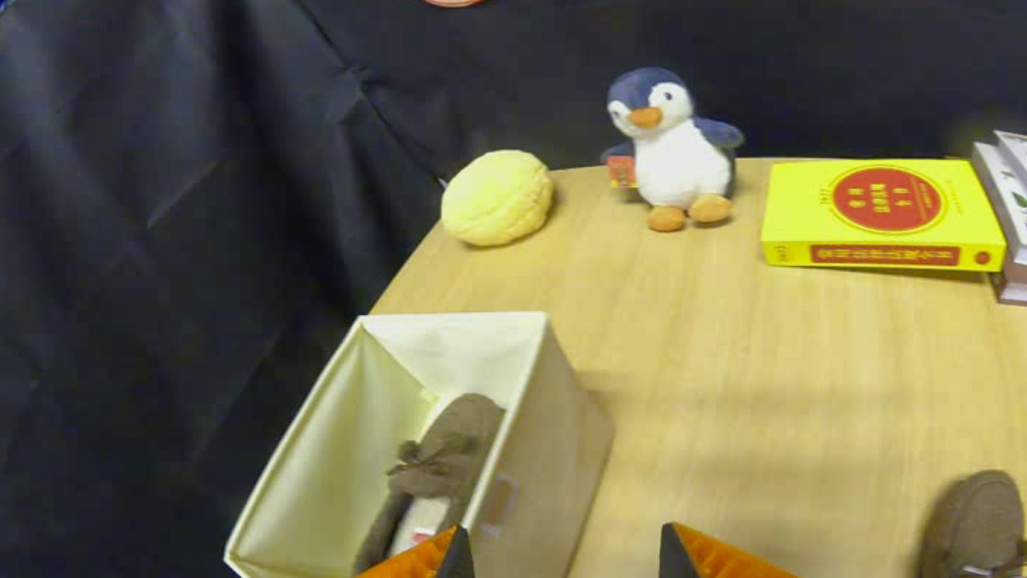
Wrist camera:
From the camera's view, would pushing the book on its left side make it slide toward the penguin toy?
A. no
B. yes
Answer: A. no
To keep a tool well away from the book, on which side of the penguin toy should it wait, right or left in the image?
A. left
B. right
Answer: A. left
